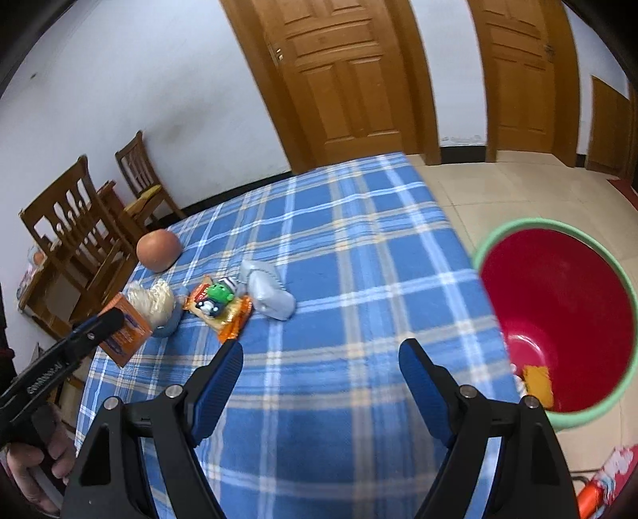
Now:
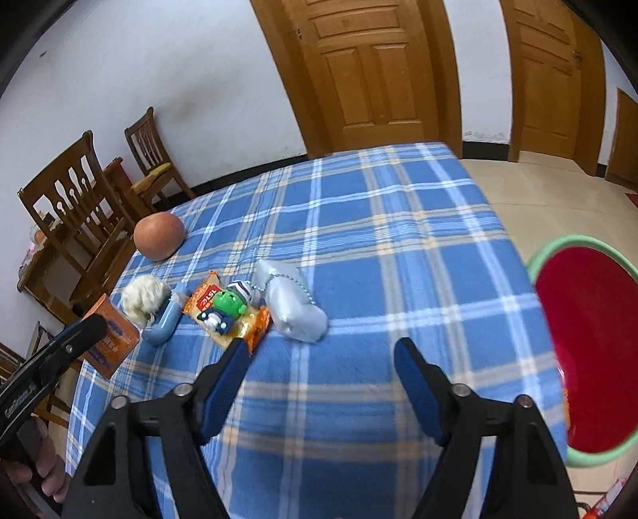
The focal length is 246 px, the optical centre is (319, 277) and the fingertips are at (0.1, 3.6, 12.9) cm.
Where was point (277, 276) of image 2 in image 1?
[255, 270]
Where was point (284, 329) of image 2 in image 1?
[260, 308]
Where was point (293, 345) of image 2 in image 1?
[270, 323]
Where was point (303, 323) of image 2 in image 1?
[274, 302]
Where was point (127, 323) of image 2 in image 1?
[141, 317]
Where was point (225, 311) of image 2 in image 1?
[217, 299]
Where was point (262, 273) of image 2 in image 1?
[245, 269]
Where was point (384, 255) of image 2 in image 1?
[341, 250]
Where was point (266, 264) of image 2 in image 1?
[247, 263]
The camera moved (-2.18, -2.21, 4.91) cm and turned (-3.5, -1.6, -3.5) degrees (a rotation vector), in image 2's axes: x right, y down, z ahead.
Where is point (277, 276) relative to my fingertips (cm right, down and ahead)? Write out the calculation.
Same point in image 1: (255, 270)
Lens distortion: small
With the camera's turn undone = (255, 270) rotated by (3.5, 1.6, 3.5) degrees = (263, 251)
Shift in y = 251 - 276 = -25 px
Pixels from centre = 251 - 277 = -26 px
Depth = (focal length * move down - pixels from centre * move ahead) / shift = (246 * (-2.21) - (-26) * 4.91) / (-25) = (-543.66 - (-127.66)) / (-25) = -416 / (-25) = 16.6 cm
Right of the camera = (x - centre x) * depth / focal length = (277 - 319) * 16.6 / 246 = -2.8 cm
Down from the camera = (y - centre y) * depth / focal length = (276 - 277) * 16.6 / 246 = -0.1 cm
Offset = (right, down, depth) - fingertips = (-2.8, -0.1, 16.6) - (0.1, 3.6, 12.9) = (-2.9, -3.7, 3.7) cm
Would the fingertips close on that exact spot? no
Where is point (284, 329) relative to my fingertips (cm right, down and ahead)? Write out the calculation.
Same point in image 1: (260, 308)
Lens distortion: small
With the camera's turn undone = (260, 308) rotated by (3.5, 1.6, 3.5) degrees = (266, 289)
Shift in y = 289 - 329 = -40 px
Pixels from centre = 289 - 277 = 12 px
Depth = (focal length * move down - pixels from centre * move ahead) / shift = (246 * (-2.21) - 12 * 4.91) / (-40) = (-543.66 - 58.92) / (-40) = -602.58 / (-40) = 15.1 cm
Right of the camera = (x - centre x) * depth / focal length = (284 - 319) * 15.1 / 246 = -2.1 cm
Down from the camera = (y - centre y) * depth / focal length = (329 - 277) * 15.1 / 246 = 3.2 cm
Offset = (right, down, depth) - fingertips = (-2.1, 3.2, 15.1) - (0.1, 3.6, 12.9) = (-2.2, -0.4, 2.2) cm
Would the fingertips close on that exact spot? no
